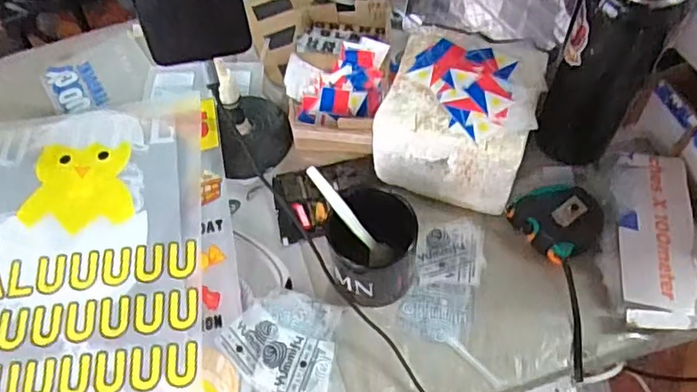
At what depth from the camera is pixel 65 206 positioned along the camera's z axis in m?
0.595

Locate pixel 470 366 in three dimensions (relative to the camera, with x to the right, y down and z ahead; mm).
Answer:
(112, 157, 533)

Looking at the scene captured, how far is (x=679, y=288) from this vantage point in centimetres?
53.4

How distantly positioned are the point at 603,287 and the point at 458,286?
0.138 metres

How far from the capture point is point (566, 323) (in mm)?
545

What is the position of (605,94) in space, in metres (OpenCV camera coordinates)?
(0.242, -0.096, 0.546)

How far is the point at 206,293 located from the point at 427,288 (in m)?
0.216

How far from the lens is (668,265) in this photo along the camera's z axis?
54.5cm

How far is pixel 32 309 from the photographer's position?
0.549 m

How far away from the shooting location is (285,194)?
0.641m

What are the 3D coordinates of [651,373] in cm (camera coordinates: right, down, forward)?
(68.2, 39.9, 130.3)

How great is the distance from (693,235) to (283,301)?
0.402 metres

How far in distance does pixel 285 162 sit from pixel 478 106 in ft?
0.775

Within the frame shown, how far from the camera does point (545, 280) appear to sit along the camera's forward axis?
56.7 centimetres

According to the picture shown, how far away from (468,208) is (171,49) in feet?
1.105

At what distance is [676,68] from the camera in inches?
23.33

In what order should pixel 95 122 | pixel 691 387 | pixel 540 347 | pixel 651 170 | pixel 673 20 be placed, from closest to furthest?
pixel 673 20 < pixel 540 347 < pixel 651 170 < pixel 95 122 < pixel 691 387

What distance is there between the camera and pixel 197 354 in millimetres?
522

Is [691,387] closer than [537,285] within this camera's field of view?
No

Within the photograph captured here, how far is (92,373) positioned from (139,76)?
381 millimetres

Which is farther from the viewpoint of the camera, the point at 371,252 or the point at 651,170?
the point at 651,170

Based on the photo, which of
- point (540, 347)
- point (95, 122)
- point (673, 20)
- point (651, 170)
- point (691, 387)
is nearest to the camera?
point (673, 20)

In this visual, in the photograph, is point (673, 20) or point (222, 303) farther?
point (222, 303)
